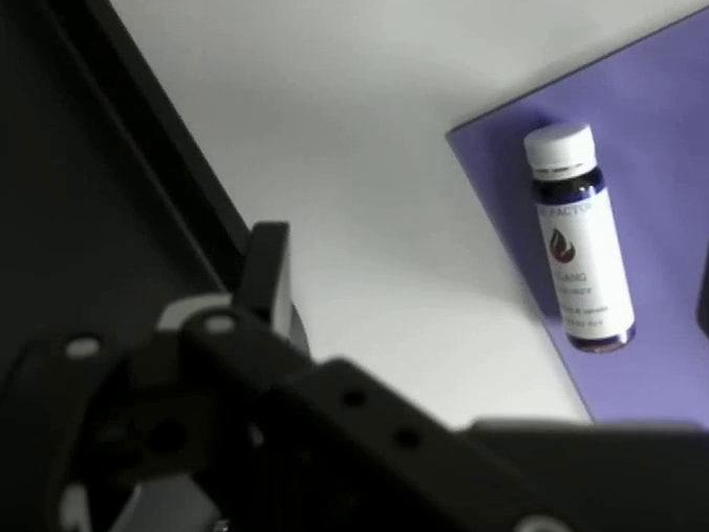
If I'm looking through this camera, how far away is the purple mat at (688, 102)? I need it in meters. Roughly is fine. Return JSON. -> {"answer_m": 0.25}
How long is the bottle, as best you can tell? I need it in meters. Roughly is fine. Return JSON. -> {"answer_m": 0.08}
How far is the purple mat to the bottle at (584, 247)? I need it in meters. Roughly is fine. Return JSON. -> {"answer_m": 0.06}
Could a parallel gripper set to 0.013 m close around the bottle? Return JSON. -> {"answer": false}
